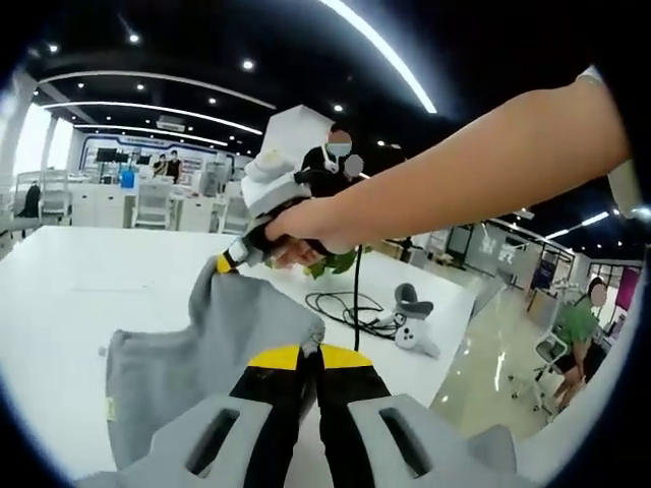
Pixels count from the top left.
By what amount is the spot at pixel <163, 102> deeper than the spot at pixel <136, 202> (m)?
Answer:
1.28
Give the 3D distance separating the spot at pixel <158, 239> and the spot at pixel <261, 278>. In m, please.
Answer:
0.53
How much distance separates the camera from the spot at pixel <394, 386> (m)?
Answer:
0.34
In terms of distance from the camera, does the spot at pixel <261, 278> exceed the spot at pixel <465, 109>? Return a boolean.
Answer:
false
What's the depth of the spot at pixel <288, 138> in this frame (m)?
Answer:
3.30
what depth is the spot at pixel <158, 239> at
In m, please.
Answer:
0.76
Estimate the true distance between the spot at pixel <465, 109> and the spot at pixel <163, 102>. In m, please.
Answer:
6.00
